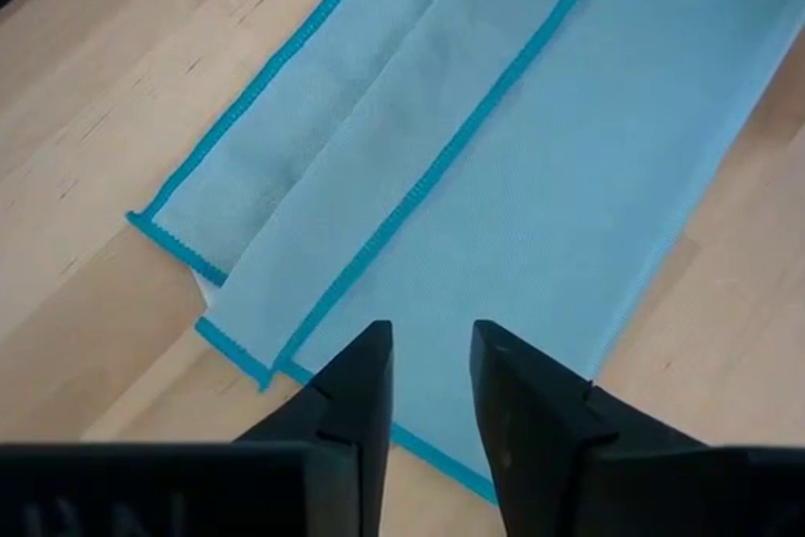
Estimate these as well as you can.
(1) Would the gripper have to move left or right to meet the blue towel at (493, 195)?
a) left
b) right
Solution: b) right
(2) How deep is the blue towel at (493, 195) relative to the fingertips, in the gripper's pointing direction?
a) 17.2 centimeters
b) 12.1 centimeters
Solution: b) 12.1 centimeters
